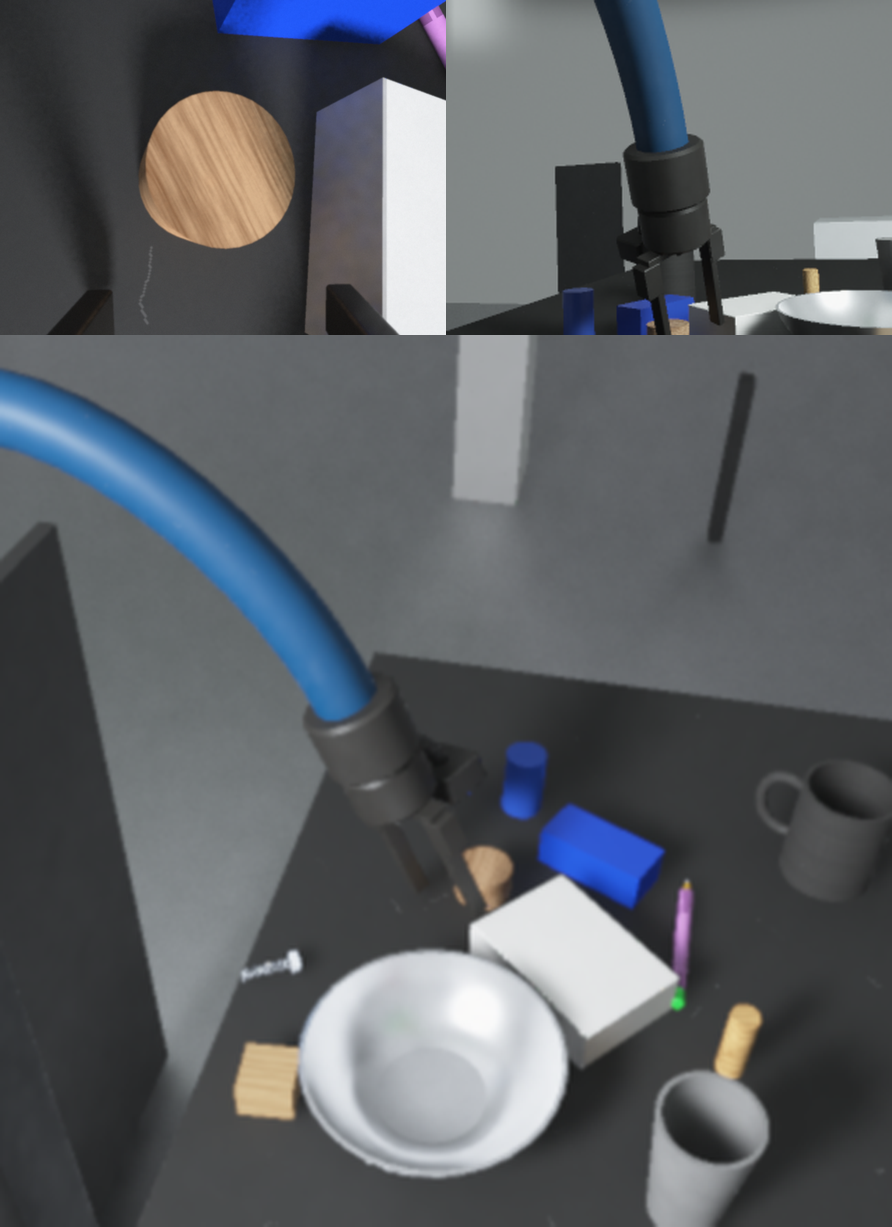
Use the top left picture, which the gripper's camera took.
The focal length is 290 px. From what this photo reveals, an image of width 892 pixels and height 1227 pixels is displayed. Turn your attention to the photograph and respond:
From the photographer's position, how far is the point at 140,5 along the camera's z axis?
110mm

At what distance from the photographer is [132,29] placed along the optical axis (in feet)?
0.351

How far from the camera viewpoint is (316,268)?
111 millimetres

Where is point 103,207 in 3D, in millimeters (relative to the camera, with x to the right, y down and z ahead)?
(-39, 13, 94)

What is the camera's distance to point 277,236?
0.374 ft

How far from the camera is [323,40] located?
0.139m

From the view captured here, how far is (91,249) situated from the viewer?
0.091 meters

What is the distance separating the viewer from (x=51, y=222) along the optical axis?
0.088 meters

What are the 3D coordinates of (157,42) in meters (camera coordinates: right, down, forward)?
(-0.025, -0.048, 0.109)

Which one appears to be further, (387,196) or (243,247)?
(243,247)

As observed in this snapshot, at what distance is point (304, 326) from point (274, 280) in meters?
0.022

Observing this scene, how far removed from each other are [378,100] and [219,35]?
67 millimetres

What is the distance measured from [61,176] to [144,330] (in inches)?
2.21

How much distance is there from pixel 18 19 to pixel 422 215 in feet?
0.481

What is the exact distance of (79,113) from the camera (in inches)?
3.78

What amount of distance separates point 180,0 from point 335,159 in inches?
3.50

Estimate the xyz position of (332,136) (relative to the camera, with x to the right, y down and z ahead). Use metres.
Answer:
(0.044, -0.013, 0.116)

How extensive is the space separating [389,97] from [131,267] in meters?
0.103

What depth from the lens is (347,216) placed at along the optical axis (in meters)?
0.101
